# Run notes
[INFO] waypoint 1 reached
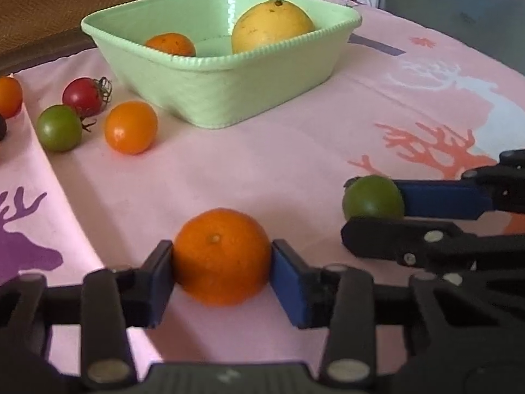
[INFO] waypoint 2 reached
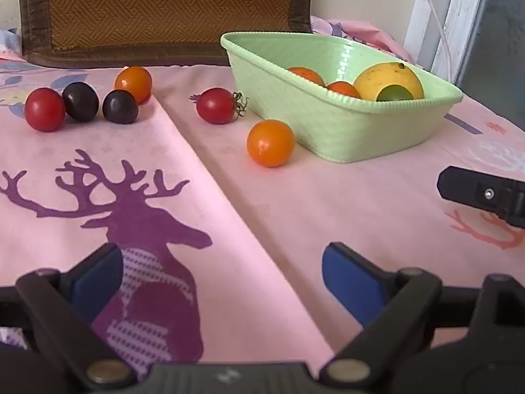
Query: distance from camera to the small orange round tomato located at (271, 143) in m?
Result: 0.250 meters
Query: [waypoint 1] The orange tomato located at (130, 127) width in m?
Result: 0.032 meters
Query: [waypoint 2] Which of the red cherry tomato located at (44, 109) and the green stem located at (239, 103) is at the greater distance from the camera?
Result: the green stem
